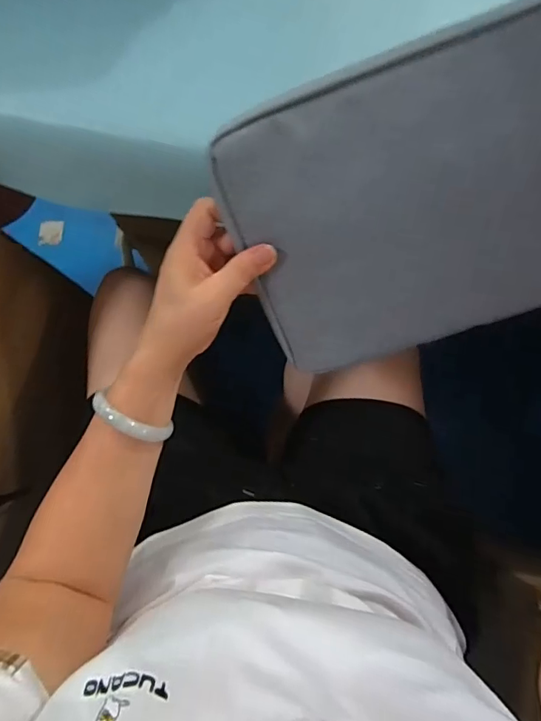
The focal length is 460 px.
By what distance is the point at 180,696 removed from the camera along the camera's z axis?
0.759ft

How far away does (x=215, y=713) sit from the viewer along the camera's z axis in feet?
0.751

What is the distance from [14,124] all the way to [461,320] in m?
0.439

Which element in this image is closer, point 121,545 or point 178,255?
point 178,255

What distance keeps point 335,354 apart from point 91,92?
34.3 centimetres

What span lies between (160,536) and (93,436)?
0.466 ft

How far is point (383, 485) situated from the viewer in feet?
1.619

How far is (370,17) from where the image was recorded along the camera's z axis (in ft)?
1.413

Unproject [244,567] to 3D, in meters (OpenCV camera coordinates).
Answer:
(-0.020, 0.160, 0.395)

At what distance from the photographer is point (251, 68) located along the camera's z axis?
1.470ft

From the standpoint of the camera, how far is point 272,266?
32.7 cm

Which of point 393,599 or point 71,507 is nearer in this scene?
point 71,507

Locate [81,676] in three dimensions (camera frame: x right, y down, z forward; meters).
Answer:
(-0.089, 0.146, 0.241)

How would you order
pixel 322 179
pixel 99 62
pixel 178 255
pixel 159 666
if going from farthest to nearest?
pixel 99 62 → pixel 178 255 → pixel 322 179 → pixel 159 666

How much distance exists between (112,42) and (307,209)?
0.933 feet

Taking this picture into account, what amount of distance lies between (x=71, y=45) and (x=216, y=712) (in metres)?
0.507

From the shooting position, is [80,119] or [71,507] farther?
[80,119]

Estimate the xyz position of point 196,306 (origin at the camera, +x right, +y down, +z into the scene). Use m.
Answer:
(-0.053, -0.042, 0.329)

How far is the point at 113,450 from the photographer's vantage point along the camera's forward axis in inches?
13.93

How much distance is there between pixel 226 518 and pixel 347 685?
205mm

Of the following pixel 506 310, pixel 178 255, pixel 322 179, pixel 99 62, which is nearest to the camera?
pixel 322 179

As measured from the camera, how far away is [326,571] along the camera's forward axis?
388mm

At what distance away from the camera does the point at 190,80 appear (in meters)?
0.440
